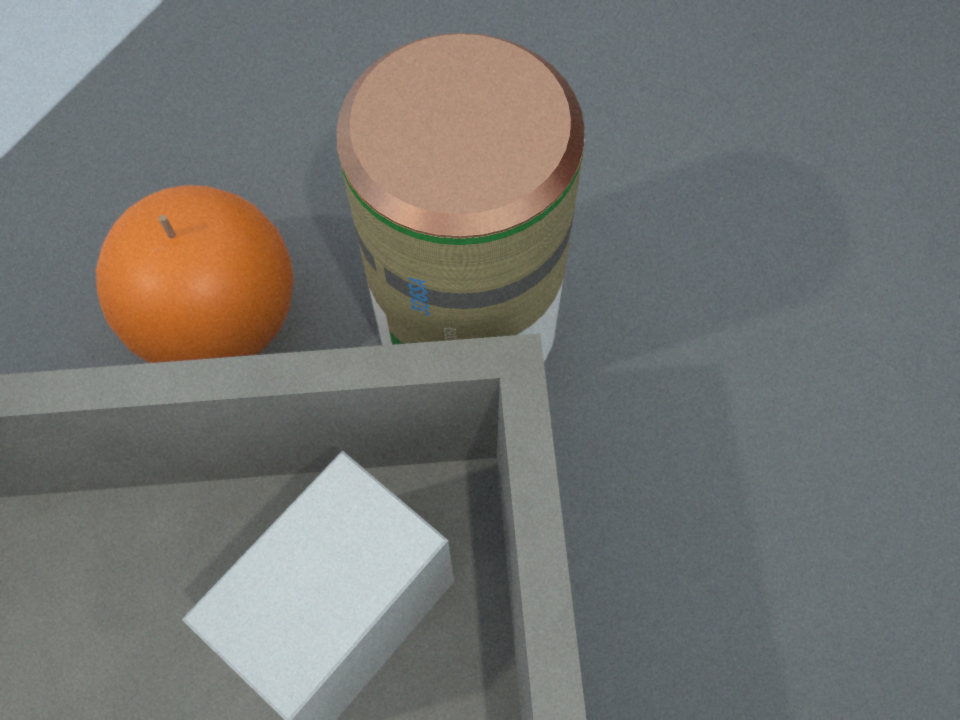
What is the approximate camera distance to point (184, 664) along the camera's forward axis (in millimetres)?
313

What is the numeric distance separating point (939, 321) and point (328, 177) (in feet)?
0.80

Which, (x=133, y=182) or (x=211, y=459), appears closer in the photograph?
(x=211, y=459)

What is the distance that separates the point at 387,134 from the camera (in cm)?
25.2

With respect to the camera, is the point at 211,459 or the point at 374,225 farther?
the point at 211,459

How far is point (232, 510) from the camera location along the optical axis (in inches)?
13.13

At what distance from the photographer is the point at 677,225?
1.255 feet

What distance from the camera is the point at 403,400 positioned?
0.28m

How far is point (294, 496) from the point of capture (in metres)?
0.34

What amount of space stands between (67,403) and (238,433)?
0.164 feet

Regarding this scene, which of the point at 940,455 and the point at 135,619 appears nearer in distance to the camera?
the point at 135,619

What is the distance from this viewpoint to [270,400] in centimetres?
27.6

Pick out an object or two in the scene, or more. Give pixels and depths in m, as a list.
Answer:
- can (462, 187): 0.245 m

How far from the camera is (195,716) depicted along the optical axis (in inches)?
12.06

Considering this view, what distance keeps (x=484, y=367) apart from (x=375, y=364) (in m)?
0.03

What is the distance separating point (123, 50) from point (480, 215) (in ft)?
0.84

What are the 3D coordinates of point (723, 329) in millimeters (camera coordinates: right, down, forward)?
(91, -11, 364)

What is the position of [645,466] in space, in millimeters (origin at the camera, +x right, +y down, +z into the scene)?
(58, 38, 342)
